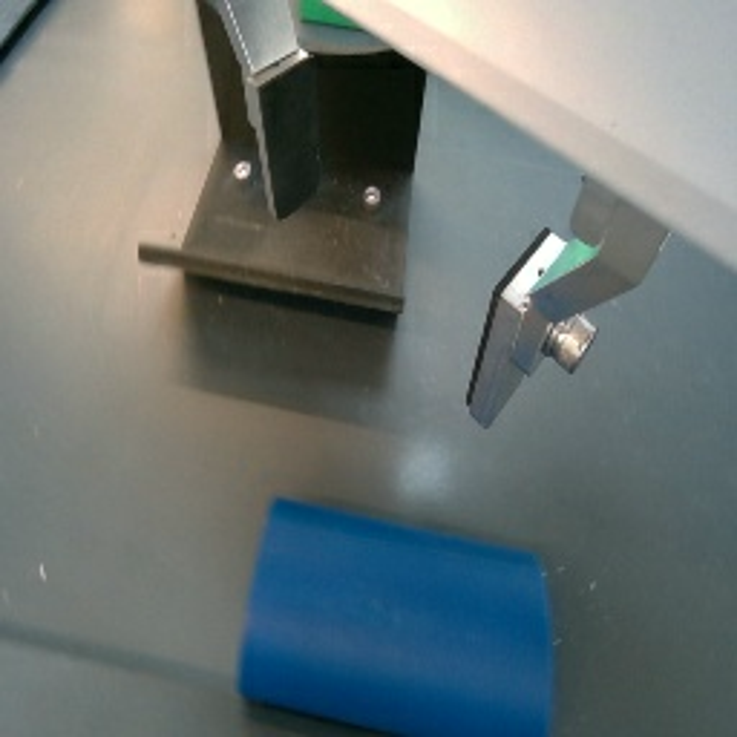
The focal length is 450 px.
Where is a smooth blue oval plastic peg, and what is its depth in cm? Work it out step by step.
Position in the image: (358, 620)
Endpoints: (252, 597), (550, 663)
Size in pixels = sqrt((550 - 252)^2 + (663 - 597)^2) = 305 px
Actual size ≈ 9.7 cm
Distance = focal length * actual size / size in pixels = 450 * 9.7 / 305 = 14.3 cm
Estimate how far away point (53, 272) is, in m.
0.238
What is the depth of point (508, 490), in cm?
20.2
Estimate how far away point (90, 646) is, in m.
0.171
